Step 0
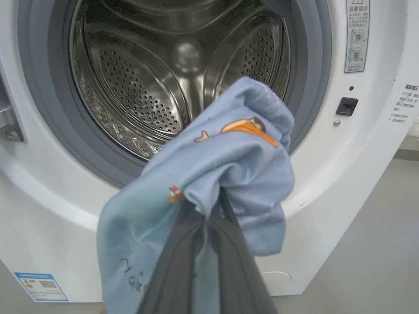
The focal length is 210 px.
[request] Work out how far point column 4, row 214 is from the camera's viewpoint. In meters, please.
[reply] About 0.282 m
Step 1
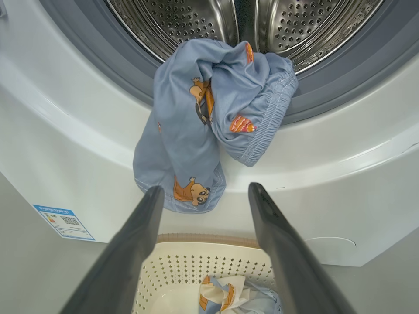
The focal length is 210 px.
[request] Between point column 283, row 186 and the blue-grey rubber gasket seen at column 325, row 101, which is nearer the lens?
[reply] The blue-grey rubber gasket seen at column 325, row 101
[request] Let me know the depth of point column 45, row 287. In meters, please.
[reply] About 0.366 m
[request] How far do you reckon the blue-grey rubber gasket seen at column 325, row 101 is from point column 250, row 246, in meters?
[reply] About 0.221 m
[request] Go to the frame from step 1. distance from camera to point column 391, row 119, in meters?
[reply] About 0.195 m
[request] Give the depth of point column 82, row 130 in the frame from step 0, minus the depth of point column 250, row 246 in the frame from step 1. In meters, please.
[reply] -0.048 m
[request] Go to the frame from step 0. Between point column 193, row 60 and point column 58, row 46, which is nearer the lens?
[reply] Point column 58, row 46
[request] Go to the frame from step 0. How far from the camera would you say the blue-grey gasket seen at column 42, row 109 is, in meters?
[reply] About 0.227 m
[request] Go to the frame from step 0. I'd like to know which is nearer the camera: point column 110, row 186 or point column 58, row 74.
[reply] Point column 58, row 74
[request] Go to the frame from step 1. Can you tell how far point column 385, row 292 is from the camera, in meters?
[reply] About 0.384 m
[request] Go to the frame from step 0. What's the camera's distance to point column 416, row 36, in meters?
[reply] About 0.206 m
